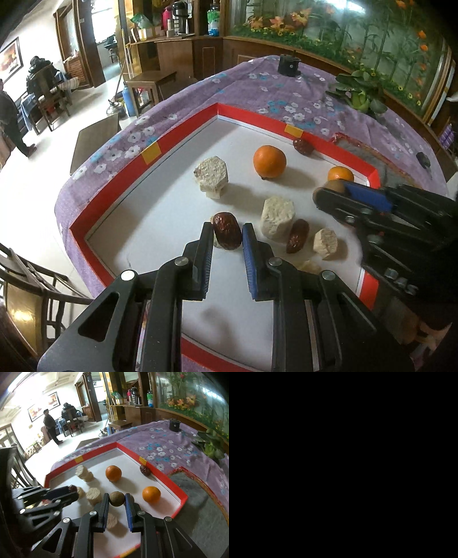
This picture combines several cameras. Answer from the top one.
<question>Tell me the distance between the pale chunk @ [277, 217] and the black holder @ [289, 65]. Report lengths in mm.</question>
<answer>489 millimeters.</answer>
<question>Tell me the distance between point [119, 225] and point [183, 275]. Report lengths in mm.</question>
<answer>114 millimeters.</answer>
<question>Tell me the distance between point [141, 56] and the dark red date @ [227, 234]. Report lengths in mm.</question>
<answer>2143 millimeters.</answer>
<question>Tell me the distance between the purple flowered cloth @ [286, 83] and the green plant @ [359, 96]. Report lengths in mm.</question>
<answer>203 millimeters.</answer>
<question>Tell me the distance between point [217, 165] and point [174, 63]. Report lengths in mm.</question>
<answer>1601 millimeters.</answer>
<question>Tell me the distance between point [97, 187] and point [123, 191]. Report lengths in mm.</question>
<answer>54 millimeters.</answer>
<question>Is the purple flowered cloth @ [286, 83] out past 300 millimeters from the camera? Yes or no?</question>
<answer>Yes.</answer>
